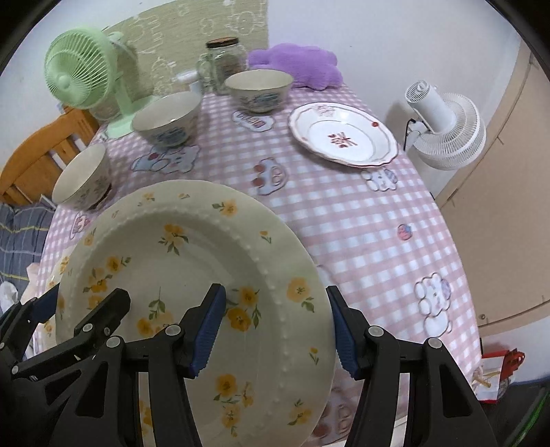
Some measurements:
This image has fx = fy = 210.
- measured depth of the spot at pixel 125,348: 0.06 m
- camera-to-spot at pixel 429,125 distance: 0.43 m
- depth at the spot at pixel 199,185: 0.13 m
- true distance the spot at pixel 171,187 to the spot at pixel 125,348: 0.11 m
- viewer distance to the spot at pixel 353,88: 0.50 m
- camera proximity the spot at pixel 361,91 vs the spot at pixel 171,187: The spot at pixel 171,187
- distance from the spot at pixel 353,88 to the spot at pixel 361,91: 0.03 m
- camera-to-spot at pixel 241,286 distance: 0.12 m
